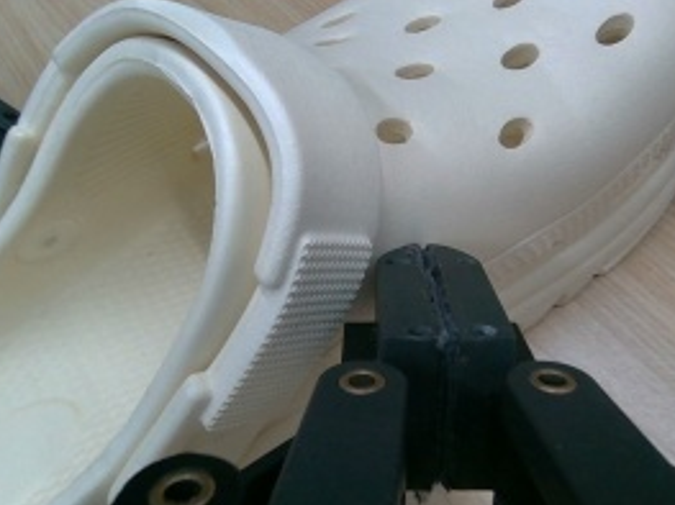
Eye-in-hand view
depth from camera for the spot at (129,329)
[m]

around 0.150 meters

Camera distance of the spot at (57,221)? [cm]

around 14.0 centimeters

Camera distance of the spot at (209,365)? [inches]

around 3.4 inches

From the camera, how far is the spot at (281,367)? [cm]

around 8.5 centimeters

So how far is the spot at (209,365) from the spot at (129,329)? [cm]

around 7.3 centimeters

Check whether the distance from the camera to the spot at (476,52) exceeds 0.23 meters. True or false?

false

